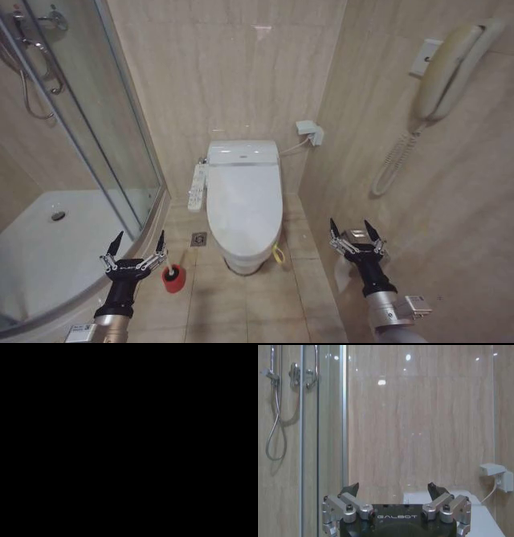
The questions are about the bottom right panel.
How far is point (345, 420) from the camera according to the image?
97.5 centimetres

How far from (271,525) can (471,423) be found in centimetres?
144.6

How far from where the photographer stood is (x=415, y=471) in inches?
39.22

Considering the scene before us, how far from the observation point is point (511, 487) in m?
0.85

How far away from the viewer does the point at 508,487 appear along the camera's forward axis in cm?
85.0

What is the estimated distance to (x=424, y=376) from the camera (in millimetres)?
1043

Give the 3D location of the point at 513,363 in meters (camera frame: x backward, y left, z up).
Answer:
(-0.873, -0.788, 0.359)

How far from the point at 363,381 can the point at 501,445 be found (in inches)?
39.65

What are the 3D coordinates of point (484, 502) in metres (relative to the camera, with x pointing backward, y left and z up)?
(-0.967, -0.679, -0.315)

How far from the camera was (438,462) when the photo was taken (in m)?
1.00

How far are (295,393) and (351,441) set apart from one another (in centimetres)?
43.5

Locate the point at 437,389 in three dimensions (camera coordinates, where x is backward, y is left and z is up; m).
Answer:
(-1.034, -0.371, 0.276)

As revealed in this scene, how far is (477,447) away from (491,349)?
1.805 feet

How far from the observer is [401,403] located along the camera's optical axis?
103.3 centimetres

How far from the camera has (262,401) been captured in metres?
0.96

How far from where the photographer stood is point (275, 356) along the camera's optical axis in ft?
3.03

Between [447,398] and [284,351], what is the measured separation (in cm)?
114.7

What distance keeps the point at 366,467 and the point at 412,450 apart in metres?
0.34
